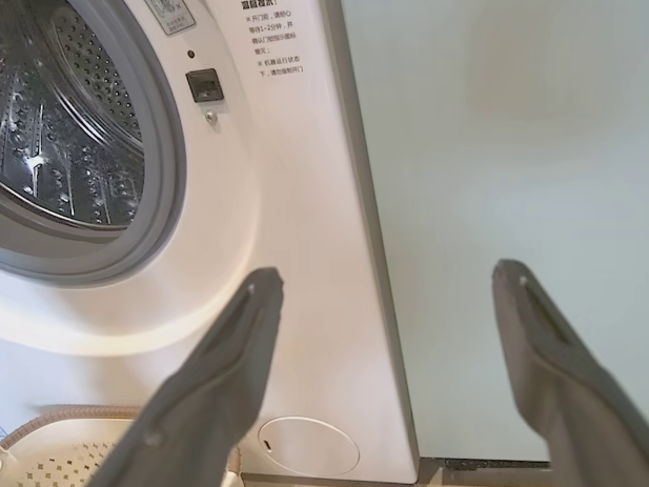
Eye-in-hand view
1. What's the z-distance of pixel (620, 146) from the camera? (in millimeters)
304 millimeters.
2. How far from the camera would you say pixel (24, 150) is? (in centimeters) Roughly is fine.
54 centimeters.
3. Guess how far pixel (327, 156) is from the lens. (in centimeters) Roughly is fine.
36 centimeters.
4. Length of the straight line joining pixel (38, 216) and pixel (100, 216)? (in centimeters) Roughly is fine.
10 centimeters.
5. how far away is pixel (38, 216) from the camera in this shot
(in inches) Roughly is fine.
23 inches.
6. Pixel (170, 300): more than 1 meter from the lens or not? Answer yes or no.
No.
